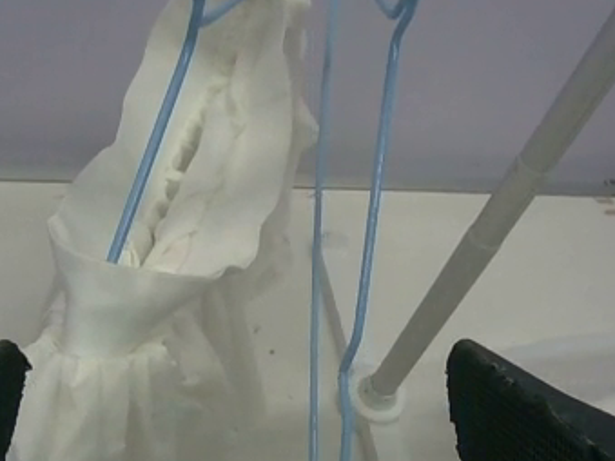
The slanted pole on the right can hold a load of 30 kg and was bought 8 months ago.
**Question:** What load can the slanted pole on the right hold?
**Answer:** The slanted pole can hold a load of 30 kg.

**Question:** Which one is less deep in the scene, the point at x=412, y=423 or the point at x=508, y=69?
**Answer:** The point at x=412, y=423 is nearer the lens.

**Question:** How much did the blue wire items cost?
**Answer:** Can't tell from the photo

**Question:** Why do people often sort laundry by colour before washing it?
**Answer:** They sort it so that dye from dark clothes doesn't stain lighter ones.

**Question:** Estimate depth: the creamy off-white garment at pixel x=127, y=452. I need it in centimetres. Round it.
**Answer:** About 26cm from the camera.

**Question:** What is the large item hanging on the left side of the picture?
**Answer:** An off-white garment

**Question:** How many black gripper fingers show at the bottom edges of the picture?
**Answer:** Two

